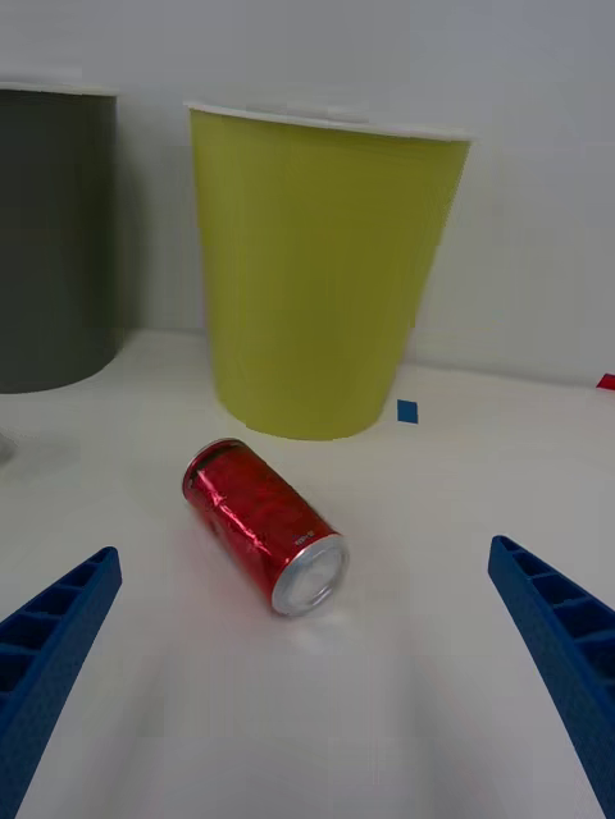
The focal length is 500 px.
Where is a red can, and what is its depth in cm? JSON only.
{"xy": [265, 525], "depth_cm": 26.4}
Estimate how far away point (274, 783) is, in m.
0.21
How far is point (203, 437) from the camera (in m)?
0.40
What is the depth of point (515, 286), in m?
0.50
